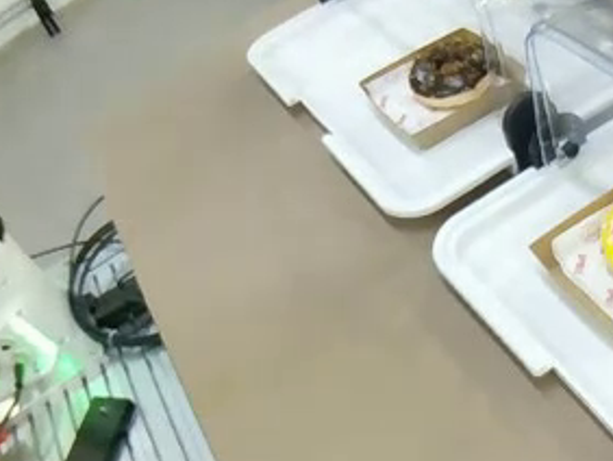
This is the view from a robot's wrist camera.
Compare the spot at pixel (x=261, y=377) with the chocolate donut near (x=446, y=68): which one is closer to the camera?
spot at pixel (x=261, y=377)
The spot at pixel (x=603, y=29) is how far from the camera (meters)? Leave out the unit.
0.523
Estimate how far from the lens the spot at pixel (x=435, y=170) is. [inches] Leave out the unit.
29.5
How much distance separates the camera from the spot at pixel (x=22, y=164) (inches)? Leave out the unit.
116.1
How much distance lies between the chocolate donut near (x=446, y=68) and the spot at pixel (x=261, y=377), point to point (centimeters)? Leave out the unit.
38.6
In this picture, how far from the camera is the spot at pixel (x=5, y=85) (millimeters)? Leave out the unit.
3603
